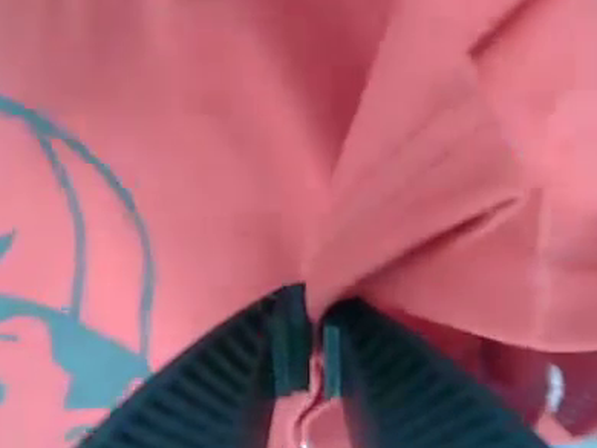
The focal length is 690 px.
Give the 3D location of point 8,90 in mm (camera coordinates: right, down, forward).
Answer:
(-66, -31, 163)

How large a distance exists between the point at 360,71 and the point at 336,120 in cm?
1.2

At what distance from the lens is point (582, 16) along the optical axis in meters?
0.13

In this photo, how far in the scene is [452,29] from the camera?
129 millimetres

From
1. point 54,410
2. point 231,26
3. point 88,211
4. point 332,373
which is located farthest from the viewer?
point 54,410

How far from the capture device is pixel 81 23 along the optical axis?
0.15 m

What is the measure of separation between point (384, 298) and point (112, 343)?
0.09m

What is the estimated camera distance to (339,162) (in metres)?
0.15

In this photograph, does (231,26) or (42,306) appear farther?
(42,306)

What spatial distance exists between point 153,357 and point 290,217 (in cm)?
5.9

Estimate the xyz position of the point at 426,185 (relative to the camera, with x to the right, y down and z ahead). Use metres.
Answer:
(0.025, -0.008, 0.135)

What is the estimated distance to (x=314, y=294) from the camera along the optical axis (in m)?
0.13

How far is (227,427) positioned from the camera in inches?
3.82

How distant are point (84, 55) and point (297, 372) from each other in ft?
0.28

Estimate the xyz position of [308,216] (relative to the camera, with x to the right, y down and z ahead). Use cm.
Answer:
(0.2, -0.2, 15.9)

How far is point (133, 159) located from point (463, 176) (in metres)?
0.08

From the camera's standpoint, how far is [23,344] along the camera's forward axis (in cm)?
19.4

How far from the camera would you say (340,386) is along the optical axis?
0.407 feet

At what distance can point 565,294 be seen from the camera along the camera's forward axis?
13.9 cm

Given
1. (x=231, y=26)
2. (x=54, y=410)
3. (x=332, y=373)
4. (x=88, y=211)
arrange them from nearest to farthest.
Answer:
(x=332, y=373) → (x=231, y=26) → (x=88, y=211) → (x=54, y=410)

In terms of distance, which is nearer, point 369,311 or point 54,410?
point 369,311

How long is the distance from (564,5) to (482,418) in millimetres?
80

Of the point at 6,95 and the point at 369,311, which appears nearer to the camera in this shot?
the point at 369,311
